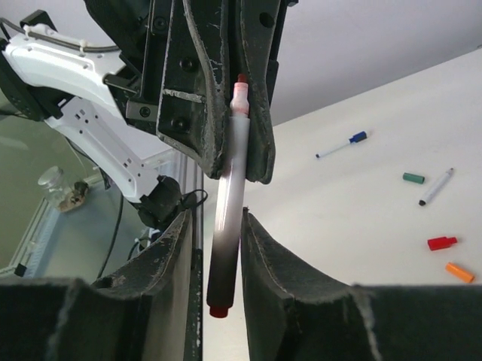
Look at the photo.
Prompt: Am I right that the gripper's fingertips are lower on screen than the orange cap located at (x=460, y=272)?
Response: No.

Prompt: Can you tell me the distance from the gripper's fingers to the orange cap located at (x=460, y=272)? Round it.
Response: It's 42 cm.

